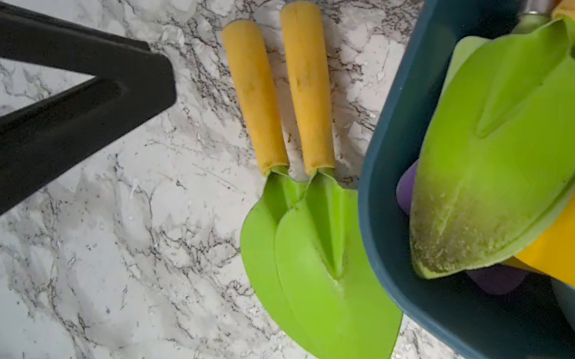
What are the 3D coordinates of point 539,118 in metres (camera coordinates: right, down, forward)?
(0.089, -0.020, 0.146)

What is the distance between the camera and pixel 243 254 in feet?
0.920

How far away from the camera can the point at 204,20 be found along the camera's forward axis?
35.9cm

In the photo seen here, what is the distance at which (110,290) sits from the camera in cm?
40.1

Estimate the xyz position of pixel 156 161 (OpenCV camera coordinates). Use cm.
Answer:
(-9.1, -1.5, 38.0)

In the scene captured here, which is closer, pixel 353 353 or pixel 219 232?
pixel 353 353

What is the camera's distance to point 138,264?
383 mm

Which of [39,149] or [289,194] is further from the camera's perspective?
[289,194]

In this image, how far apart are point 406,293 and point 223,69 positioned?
0.726ft

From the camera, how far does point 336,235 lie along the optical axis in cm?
25.1

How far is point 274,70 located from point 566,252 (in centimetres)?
21.9

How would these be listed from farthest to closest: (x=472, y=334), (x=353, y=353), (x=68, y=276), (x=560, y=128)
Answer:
1. (x=68, y=276)
2. (x=353, y=353)
3. (x=472, y=334)
4. (x=560, y=128)

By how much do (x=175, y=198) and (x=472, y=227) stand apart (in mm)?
252

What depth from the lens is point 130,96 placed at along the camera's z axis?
0.151 metres

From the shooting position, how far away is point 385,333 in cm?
25.0

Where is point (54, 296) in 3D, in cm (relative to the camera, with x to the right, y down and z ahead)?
(-17.9, 8.5, 44.4)

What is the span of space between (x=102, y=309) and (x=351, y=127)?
0.245 m

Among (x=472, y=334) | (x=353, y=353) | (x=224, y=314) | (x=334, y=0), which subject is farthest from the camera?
(x=224, y=314)

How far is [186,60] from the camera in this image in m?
0.368

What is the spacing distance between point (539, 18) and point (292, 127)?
17.0cm

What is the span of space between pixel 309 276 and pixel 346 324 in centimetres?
3.0

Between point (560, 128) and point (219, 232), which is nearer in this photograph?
point (560, 128)

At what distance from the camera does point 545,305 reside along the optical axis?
0.194 metres
